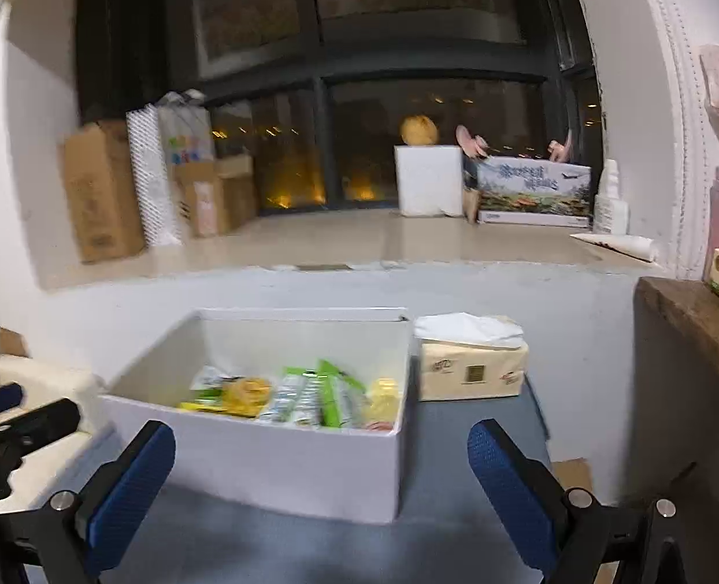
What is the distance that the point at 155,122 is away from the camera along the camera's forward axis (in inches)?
29.09

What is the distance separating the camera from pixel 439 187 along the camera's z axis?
84.7 centimetres

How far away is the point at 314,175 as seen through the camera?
1070mm

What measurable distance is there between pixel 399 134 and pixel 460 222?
0.38 meters

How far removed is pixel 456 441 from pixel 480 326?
13.2 centimetres

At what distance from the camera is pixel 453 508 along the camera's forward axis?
27.7cm

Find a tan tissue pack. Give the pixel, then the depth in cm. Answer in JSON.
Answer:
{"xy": [471, 370], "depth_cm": 40.4}

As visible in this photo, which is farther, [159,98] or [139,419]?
[159,98]

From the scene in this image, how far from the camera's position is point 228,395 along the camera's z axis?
390 millimetres

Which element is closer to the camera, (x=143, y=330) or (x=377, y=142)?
(x=143, y=330)

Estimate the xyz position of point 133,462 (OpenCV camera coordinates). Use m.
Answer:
(-0.060, 0.046, 0.073)

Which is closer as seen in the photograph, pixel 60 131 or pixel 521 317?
pixel 521 317

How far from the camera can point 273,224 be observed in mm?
940

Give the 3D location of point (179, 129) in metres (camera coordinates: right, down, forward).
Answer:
(-0.497, -0.482, 0.848)

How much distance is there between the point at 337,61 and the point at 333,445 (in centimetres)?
103.0

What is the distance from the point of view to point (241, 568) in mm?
219

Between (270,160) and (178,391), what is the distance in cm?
87.1

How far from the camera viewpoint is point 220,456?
25.7cm
